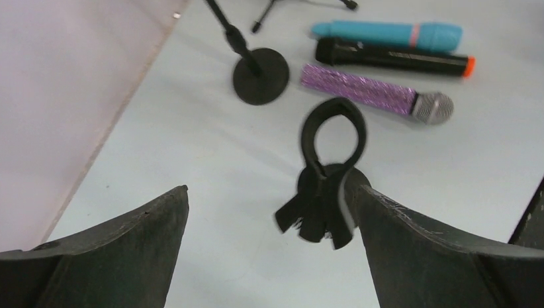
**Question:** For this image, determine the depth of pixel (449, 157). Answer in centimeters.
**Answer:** Looks like 43.1 cm.

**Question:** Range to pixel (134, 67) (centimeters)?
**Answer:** Looks like 60.8 cm.

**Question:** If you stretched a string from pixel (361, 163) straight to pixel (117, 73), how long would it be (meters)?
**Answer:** Just about 0.508 m.

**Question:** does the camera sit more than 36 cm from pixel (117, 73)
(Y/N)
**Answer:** Y.

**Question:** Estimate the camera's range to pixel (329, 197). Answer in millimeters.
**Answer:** It's 184 mm away.

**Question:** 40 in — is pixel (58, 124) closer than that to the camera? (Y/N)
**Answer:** Y.

